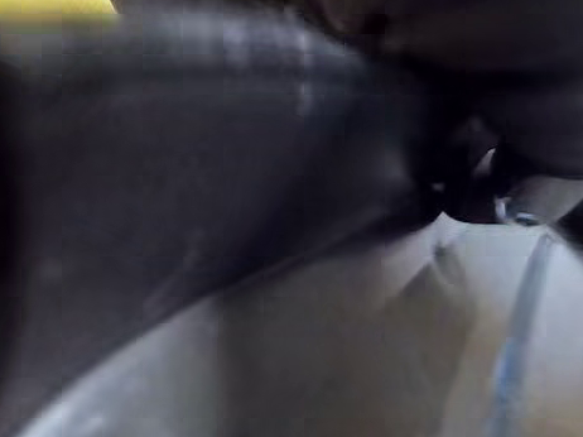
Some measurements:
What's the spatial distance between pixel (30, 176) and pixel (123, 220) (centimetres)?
It comes to 1.3 centimetres.
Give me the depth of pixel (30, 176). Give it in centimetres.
It's about 5.6 centimetres away.
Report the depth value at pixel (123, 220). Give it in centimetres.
Somewhere near 6.5 centimetres.
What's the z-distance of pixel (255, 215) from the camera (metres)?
Close to 0.080 metres.
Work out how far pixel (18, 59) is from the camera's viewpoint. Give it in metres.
Depth: 0.053 metres.
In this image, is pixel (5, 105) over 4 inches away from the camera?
no
